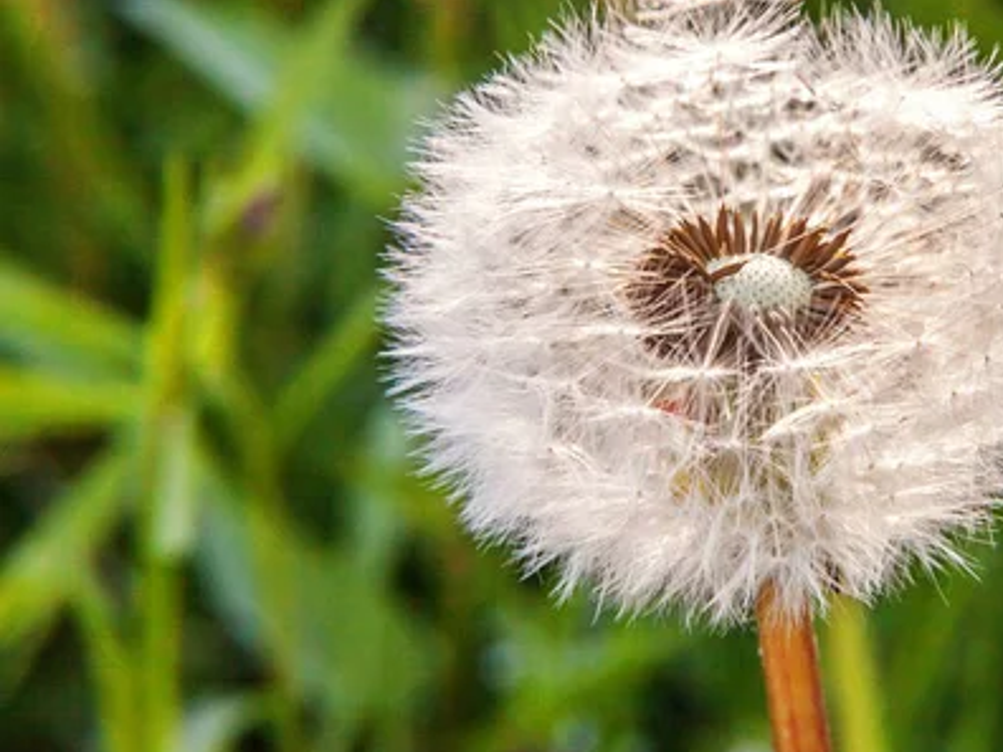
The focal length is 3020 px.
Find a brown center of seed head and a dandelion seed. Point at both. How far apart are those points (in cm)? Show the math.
Brown center of seed head: pixel (743, 287), depth ~ 19.0 cm
Dandelion seed: pixel (740, 292), depth ~ 19.0 cm
Difference in the image plane ~ 0.0 cm
Depth difference = 19.0 - 19.0 = 0.0 cm
Total distance = sqrt(difference in the image plane**2 + depth difference**2) = sqrt(0.0**2 + 0.0**2) = 0.0 cm
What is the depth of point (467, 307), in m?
0.198
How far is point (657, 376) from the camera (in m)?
0.191
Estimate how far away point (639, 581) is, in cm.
18.3
